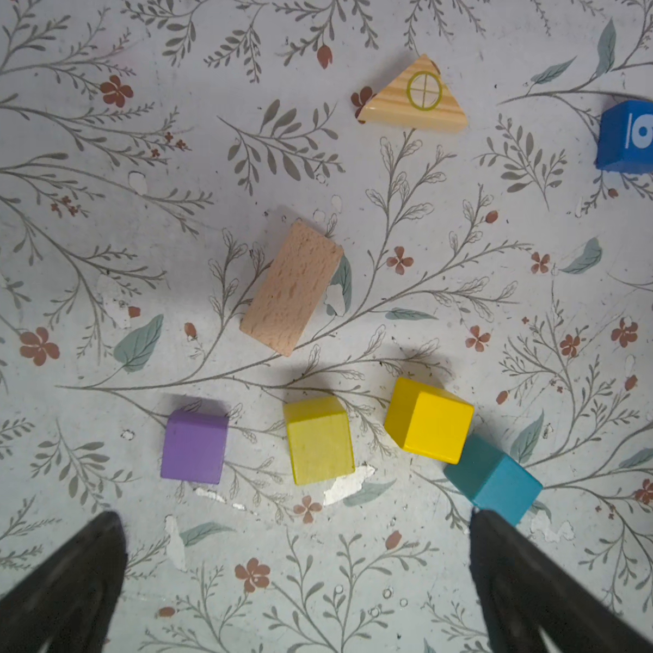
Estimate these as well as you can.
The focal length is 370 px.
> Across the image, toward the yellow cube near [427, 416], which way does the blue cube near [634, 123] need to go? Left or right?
left
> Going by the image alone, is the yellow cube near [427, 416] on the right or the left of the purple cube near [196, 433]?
right
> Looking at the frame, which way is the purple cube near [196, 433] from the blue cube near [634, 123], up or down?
down
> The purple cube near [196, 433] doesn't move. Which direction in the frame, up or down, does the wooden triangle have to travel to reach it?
down
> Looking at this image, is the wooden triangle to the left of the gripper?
No.
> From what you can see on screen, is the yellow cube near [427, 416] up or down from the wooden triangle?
down
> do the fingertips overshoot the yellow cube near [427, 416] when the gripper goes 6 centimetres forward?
No.
